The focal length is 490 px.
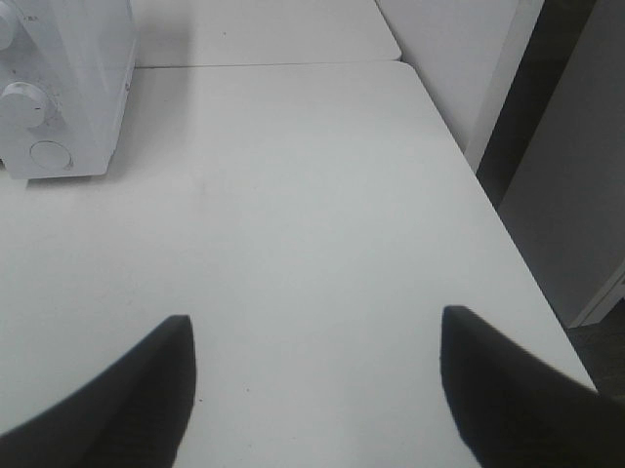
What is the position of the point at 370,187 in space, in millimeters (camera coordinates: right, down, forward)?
(63, -31, 531)

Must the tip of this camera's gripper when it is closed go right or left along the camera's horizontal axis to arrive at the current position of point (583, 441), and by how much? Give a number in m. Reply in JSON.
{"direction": "right", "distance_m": 0.031}

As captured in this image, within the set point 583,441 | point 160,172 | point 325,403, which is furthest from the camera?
point 160,172

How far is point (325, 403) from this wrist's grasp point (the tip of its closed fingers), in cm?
27.0

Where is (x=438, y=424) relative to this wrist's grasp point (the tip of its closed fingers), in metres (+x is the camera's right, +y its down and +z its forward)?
(0.087, 0.113, 0.243)

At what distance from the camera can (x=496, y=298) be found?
1.436 feet

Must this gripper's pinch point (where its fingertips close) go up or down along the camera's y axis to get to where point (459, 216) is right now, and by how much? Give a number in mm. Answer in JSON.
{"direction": "up", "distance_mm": 38}

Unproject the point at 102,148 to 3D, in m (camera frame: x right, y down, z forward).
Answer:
(-0.209, -0.067, 0.488)

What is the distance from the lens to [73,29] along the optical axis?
1.396ft

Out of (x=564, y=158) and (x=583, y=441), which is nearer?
(x=583, y=441)

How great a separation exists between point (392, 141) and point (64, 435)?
0.550m

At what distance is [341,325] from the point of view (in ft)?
1.351

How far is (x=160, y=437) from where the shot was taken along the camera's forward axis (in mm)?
95

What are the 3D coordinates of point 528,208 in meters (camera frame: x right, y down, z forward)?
(0.550, -0.019, 1.249)

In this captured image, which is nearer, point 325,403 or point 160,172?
point 325,403

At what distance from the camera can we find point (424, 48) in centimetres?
69.0

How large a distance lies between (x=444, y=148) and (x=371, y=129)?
9.1 centimetres

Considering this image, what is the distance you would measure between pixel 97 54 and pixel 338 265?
1.043 ft

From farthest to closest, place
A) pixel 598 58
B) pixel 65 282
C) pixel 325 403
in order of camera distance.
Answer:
pixel 598 58, pixel 65 282, pixel 325 403

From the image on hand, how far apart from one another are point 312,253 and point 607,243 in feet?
2.791

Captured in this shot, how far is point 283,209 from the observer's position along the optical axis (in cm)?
50.4

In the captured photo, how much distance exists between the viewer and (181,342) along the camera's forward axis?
0.345 ft

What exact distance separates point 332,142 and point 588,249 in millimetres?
800

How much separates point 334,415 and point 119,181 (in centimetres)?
32.9

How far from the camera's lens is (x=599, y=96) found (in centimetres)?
99.3

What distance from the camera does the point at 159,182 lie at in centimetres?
52.2
